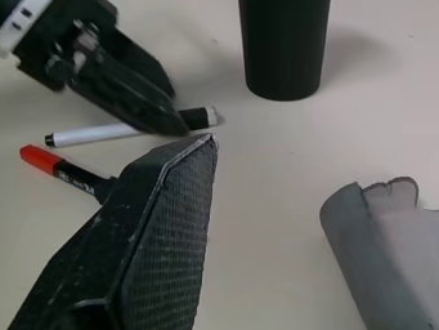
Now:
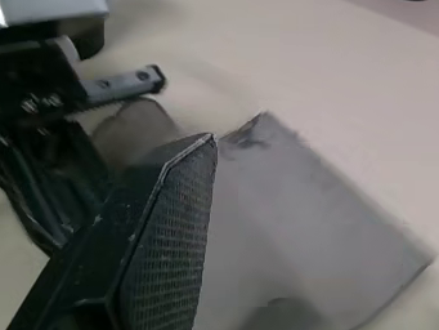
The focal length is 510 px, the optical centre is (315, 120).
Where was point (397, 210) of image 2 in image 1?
out of view
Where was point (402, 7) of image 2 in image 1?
out of view
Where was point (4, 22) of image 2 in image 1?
moved
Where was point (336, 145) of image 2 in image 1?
out of view
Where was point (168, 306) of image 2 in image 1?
on the gripper
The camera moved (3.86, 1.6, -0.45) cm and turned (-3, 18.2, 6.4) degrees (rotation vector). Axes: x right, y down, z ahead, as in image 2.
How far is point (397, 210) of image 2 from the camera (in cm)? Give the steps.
Match in image 1: out of view, so can't triangulate
Depth: about 27.4 cm
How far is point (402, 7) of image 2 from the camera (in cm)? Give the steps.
Match in image 1: out of view, so can't triangulate
Depth: about 57.1 cm
